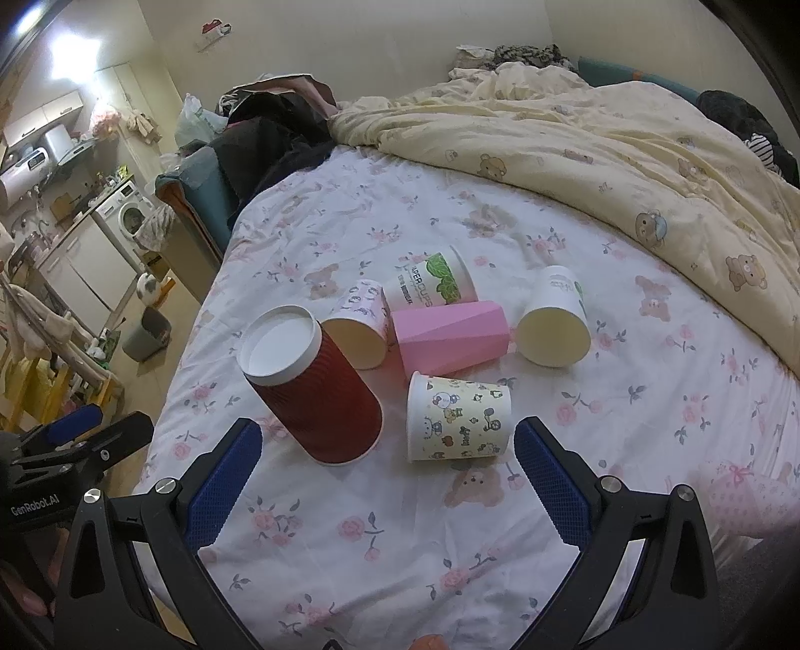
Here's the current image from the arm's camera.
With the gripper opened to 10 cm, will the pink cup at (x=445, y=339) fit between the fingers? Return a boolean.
true
